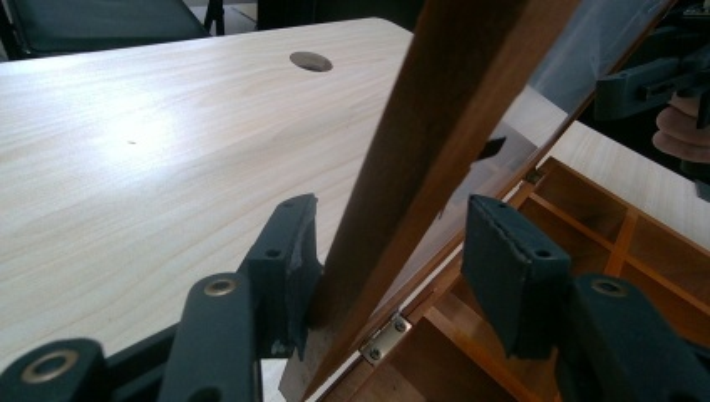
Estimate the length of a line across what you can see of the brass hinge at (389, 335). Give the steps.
True size ~ 2.2 cm
Opposite edges: (367, 358), (404, 320)
Size in pixels = sqrt((404 - 367)**2 + (358 - 320)**2) = 53 px
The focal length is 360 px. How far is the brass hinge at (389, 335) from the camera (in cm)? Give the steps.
Depth = focal length * true size / size in pixels = 360 * 2.2 / 53 = 14.9 cm
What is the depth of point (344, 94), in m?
0.376
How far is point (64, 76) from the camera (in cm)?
28.4
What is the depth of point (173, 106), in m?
0.290
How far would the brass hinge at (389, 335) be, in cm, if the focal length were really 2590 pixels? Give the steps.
Depth = focal length * true size / size in pixels = 2590 * 2.2 / 53 = 107.5 cm
